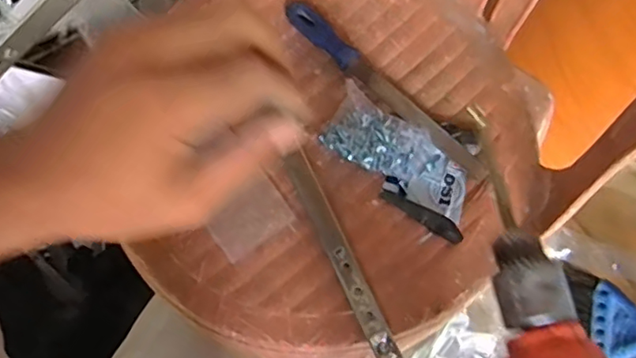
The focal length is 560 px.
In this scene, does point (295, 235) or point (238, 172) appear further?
point (295, 235)

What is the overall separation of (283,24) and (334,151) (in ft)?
0.46

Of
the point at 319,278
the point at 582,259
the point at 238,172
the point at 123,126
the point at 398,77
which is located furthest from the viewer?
the point at 582,259

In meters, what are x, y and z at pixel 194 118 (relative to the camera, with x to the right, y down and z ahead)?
(-0.051, -0.025, 0.229)

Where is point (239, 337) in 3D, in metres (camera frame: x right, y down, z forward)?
(-0.059, 0.120, 0.420)

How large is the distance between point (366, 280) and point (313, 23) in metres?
0.24

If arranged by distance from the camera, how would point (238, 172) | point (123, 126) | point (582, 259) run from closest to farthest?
point (123, 126)
point (238, 172)
point (582, 259)

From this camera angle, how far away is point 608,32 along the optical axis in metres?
0.68

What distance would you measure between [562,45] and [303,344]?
1.795 ft

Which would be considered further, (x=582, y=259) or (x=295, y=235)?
(x=582, y=259)

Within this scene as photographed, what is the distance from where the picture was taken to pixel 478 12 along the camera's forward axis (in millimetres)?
506

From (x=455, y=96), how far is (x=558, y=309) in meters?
0.27

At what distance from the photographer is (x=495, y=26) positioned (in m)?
0.49

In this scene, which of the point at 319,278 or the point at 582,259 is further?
the point at 582,259

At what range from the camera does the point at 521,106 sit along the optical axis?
0.48 meters

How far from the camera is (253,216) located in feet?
1.49

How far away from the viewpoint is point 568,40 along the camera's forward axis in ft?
2.39

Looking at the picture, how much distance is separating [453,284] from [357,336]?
8.4 centimetres

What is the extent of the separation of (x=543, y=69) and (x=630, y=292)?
0.38 meters

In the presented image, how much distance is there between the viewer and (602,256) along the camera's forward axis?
81.7 cm

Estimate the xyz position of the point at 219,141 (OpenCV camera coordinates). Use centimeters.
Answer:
(-4.3, -1.6, 24.1)

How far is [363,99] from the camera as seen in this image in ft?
1.58

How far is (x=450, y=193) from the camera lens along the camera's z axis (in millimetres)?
462
